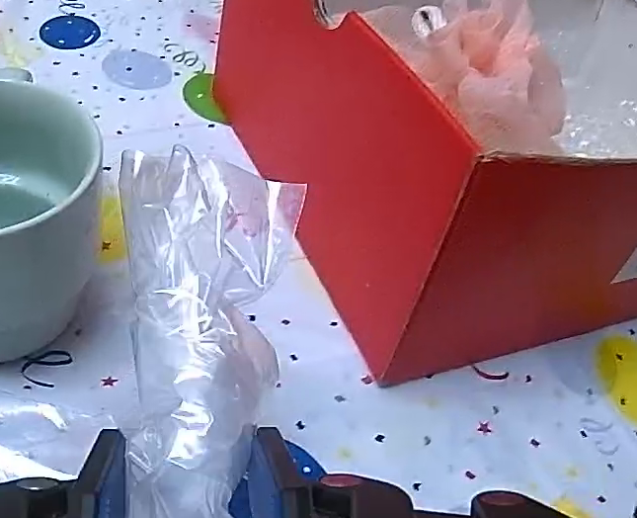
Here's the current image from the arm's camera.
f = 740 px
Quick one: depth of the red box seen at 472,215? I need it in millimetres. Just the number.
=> 222
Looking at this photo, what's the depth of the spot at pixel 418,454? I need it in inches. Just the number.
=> 10.3
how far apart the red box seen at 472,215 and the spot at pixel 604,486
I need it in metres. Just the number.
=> 0.129
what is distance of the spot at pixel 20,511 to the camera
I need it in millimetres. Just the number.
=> 87
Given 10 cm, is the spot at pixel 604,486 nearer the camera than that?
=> no
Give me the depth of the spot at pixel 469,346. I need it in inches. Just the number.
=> 11.2
